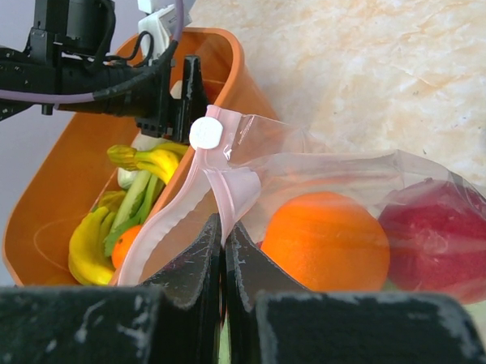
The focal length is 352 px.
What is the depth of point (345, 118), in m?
0.472
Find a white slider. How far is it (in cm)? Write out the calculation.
Location: (205, 134)
Edges: (189, 131), (221, 136)
Apparent size = sqrt((221 - 189)^2 + (136 - 131)^2) = 32 px
Physical size ≈ 1.5 cm
Distance = focal length * physical size / apparent size = 352 * 1.5 / 32 = 16.5 cm
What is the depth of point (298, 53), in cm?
57.3
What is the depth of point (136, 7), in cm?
78.5
